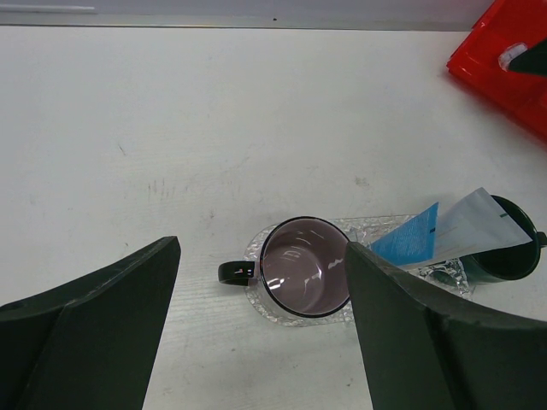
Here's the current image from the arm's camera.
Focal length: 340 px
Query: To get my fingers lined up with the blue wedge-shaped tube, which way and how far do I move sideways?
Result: Right 4.5 inches
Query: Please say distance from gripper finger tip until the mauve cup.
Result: 9.0 inches
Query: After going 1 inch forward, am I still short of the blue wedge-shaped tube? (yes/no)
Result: Yes
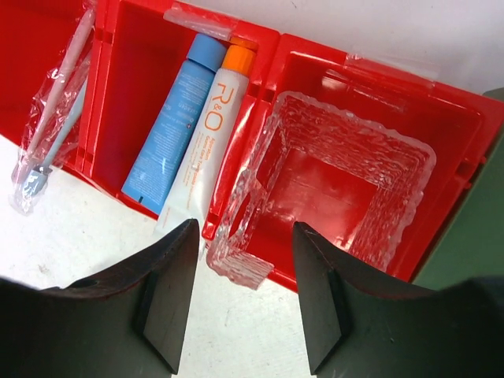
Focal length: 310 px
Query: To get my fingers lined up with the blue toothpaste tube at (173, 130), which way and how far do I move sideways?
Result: Left 2.4 inches
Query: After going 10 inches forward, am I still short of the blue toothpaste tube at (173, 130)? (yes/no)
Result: No
